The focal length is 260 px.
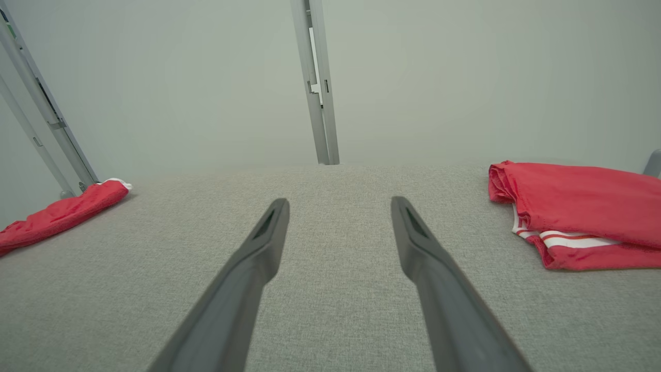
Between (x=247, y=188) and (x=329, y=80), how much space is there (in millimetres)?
440

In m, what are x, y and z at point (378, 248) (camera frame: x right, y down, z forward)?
(0.053, 0.070, 0.281)

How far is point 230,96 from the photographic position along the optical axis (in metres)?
0.816

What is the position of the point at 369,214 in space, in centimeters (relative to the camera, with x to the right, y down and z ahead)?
(5.1, 3.9, 33.6)

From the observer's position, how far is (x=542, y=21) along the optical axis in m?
0.585

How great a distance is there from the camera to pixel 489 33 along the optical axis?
61.5 centimetres

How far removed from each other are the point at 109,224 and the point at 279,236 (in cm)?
47.2

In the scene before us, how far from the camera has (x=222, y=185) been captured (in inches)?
19.04

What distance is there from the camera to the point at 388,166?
470 mm

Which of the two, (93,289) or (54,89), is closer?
(93,289)

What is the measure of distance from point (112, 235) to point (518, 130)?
37.53 inches

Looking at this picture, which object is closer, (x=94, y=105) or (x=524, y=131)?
(x=524, y=131)

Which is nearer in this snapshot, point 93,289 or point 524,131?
point 93,289

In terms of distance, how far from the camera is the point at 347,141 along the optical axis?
2.662ft

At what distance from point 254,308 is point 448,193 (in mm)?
346

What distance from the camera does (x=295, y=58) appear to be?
733 millimetres

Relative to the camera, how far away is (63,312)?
10.41 inches

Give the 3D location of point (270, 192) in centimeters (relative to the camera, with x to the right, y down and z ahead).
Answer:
(-9.9, 1.3, 42.5)

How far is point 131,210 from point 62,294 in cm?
17.9

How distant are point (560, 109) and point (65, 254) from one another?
109.3 cm

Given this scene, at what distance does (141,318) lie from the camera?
246 millimetres

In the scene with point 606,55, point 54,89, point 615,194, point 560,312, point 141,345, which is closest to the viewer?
point 560,312

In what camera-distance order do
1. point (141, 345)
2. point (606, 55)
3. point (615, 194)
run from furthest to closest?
point (606, 55), point (615, 194), point (141, 345)
